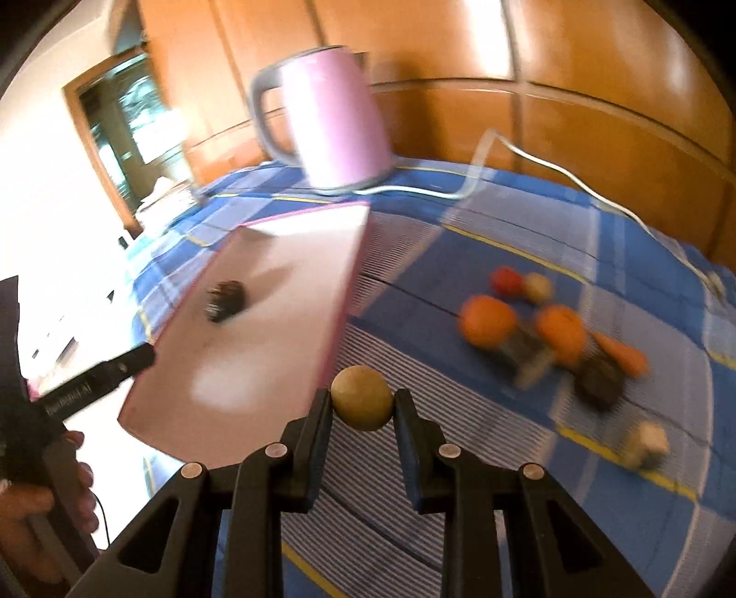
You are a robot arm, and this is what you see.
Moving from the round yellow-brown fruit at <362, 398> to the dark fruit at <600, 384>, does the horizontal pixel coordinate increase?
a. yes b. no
a
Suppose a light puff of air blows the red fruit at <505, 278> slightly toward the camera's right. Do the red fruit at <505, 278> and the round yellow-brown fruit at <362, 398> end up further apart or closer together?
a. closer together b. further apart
b
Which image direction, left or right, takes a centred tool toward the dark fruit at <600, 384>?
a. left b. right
b
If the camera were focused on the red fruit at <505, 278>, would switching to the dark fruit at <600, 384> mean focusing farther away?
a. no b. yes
a
